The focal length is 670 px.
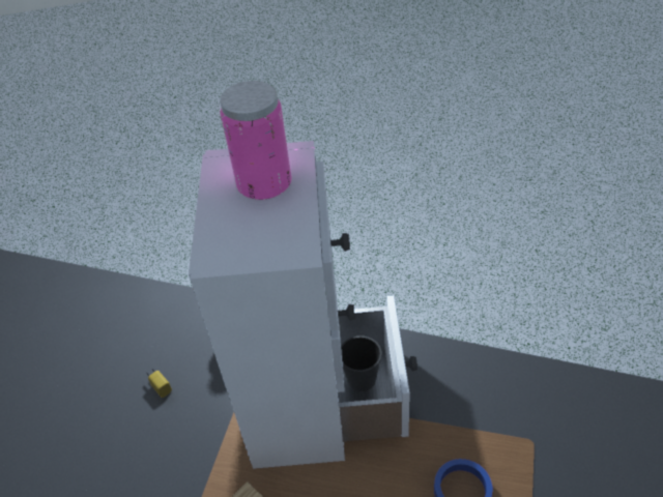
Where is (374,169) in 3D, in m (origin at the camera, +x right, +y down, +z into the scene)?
(0.173, -0.319, 2.707)

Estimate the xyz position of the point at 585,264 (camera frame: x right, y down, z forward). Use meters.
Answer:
(0.862, 0.054, 2.277)

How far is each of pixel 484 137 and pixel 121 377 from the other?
1939mm

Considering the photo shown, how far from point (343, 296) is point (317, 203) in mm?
1362

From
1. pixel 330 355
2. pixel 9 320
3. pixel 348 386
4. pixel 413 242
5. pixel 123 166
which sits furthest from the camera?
pixel 123 166

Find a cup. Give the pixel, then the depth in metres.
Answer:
(361, 358), 1.282 metres

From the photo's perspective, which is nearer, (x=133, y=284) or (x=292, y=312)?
(x=292, y=312)

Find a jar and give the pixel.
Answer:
[256,139]

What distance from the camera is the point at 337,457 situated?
1180 mm

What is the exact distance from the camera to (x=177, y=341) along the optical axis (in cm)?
140.3

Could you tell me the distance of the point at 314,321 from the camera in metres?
0.90

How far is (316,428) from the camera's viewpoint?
1.10 metres

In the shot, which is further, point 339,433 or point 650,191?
point 650,191

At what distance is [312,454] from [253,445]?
4.20 inches

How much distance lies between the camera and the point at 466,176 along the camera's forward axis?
2.64 metres

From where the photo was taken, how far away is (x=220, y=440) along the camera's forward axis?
1.24 m

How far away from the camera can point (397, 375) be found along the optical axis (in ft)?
3.77

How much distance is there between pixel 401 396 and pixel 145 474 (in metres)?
0.48

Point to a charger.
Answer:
(160, 383)

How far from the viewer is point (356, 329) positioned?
1288 mm
